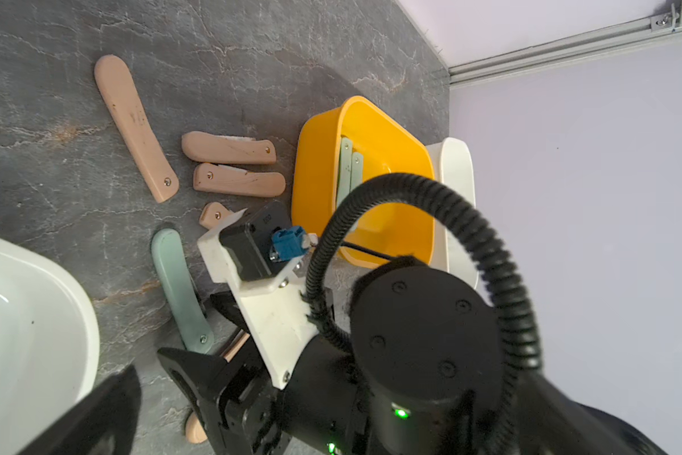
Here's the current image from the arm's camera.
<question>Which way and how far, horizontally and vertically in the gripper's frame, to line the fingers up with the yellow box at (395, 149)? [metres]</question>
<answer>Move the gripper 0.109 metres to the right and 0.111 metres down.</answer>
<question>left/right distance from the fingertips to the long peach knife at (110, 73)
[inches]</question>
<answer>5.4 inches to the left, approximately.</answer>
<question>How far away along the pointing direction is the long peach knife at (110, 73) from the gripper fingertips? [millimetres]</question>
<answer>Approximately 196 millimetres.</answer>
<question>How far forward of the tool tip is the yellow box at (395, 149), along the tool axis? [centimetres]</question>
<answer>41.4 centimetres ahead.</answer>
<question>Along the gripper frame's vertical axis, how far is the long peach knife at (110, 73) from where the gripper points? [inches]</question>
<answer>Go 1.2 inches up.</answer>
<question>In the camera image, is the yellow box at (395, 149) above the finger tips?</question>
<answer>Yes.</answer>
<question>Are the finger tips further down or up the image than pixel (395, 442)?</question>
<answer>The finger tips are further up in the image.</answer>
